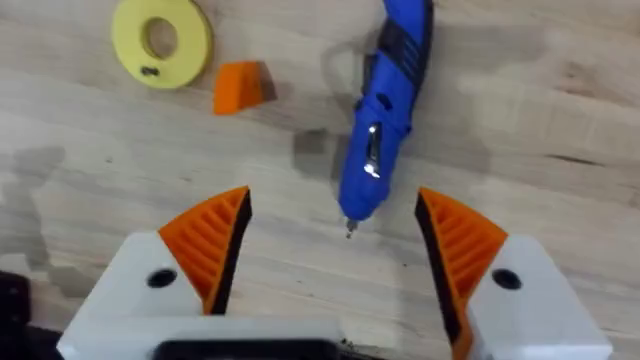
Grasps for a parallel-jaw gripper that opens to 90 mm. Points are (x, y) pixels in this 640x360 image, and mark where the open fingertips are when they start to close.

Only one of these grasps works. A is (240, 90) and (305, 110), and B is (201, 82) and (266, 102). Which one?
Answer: B

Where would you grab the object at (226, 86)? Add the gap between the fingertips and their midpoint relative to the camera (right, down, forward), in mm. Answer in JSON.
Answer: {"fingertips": [[195, 92], [272, 82]], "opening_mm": 66, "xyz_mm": [-74, -72, 301]}

